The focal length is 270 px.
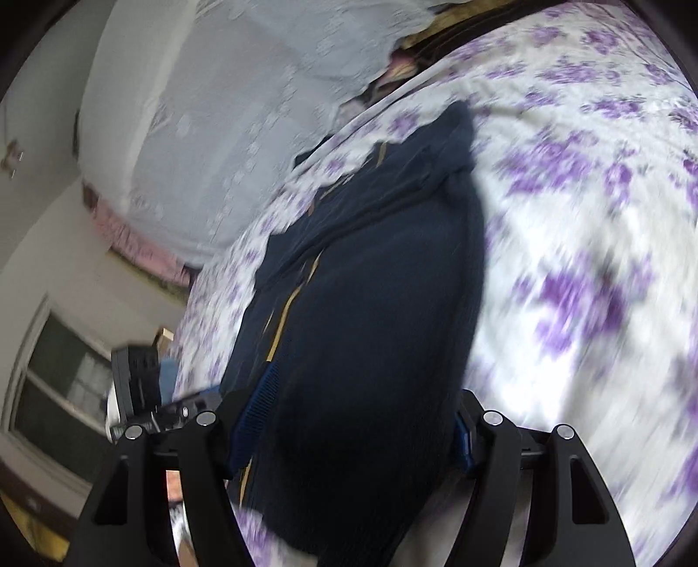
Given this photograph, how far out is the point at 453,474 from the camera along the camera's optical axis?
3.39 inches

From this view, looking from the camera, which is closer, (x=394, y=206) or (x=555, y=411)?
(x=555, y=411)

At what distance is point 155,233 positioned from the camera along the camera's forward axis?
1.06 meters

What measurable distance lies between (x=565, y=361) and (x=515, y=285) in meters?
0.05

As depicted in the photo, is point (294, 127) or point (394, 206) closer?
point (394, 206)

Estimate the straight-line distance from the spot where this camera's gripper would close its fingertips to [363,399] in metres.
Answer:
0.02

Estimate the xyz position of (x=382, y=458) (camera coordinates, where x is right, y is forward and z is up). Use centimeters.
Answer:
(1.5, 10.8, -7.4)

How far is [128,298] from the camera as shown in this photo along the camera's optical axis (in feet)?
4.75

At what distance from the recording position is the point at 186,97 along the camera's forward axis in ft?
1.78

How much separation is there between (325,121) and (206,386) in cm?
66.6

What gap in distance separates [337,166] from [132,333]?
1908 millimetres

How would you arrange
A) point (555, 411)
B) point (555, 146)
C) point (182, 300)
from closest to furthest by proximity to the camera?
1. point (555, 411)
2. point (555, 146)
3. point (182, 300)

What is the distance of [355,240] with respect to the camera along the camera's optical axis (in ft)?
0.78

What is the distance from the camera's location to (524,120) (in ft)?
0.51

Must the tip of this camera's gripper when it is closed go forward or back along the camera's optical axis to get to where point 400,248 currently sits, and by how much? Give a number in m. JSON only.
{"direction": "forward", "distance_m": 0.050}

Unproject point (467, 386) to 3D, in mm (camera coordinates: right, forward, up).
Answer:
(51, 107, -40)

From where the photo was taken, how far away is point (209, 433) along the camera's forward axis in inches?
2.64

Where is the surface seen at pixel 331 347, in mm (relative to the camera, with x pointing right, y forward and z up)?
(-12, 171, -32)

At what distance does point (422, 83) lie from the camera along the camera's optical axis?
0.942 feet

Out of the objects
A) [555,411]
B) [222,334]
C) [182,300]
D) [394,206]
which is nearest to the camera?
[555,411]

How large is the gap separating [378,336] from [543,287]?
3.65 inches

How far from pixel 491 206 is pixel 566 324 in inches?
3.70

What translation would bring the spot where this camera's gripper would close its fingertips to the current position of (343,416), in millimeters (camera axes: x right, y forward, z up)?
(-5, 5, -27)

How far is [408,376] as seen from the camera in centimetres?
12.3

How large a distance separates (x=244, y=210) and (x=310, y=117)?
455 millimetres

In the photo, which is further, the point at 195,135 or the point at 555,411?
the point at 195,135

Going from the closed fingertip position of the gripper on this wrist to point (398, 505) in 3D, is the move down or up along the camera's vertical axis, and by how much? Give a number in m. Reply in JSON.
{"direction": "down", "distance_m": 0.054}
